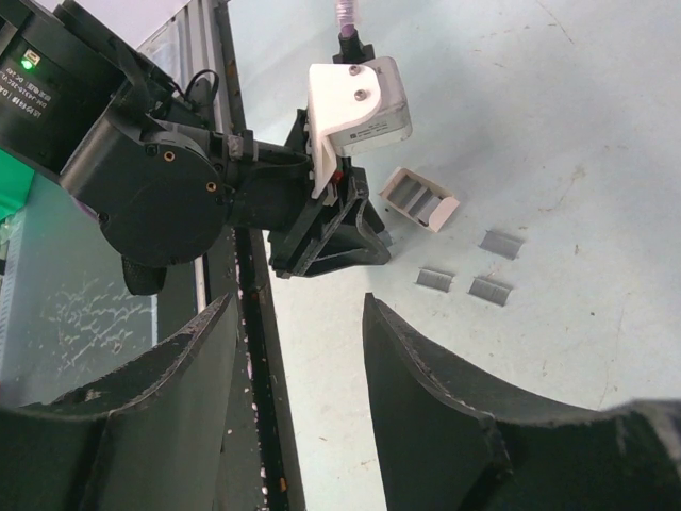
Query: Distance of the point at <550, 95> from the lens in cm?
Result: Roughly 36.1cm
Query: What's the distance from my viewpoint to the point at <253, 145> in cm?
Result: Roughly 27.1cm
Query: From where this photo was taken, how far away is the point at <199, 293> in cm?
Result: Roughly 47.7cm
